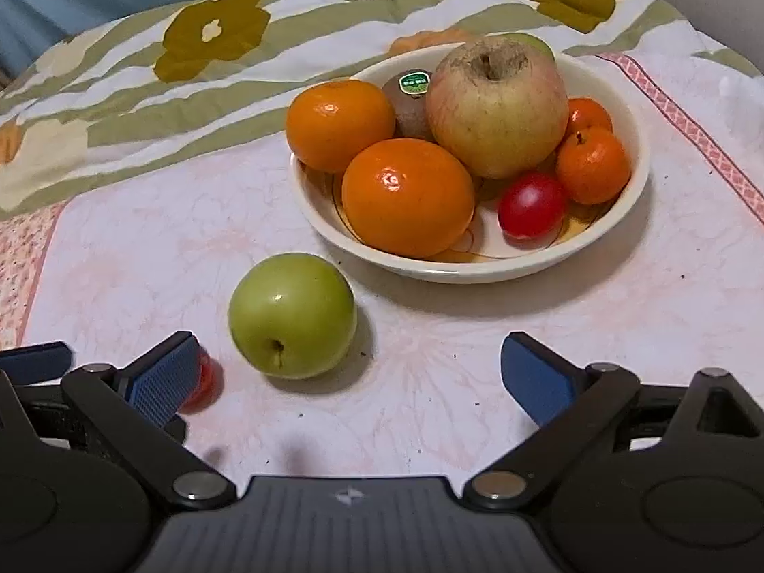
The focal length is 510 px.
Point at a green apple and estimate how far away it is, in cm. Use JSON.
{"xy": [292, 316], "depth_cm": 19.7}
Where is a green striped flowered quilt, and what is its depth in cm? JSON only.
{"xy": [144, 92], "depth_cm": 88.0}
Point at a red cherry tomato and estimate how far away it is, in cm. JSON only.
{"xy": [535, 202], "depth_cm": 22.9}
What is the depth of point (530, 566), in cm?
4.2
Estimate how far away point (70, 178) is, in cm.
76.7
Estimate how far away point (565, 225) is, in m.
0.239
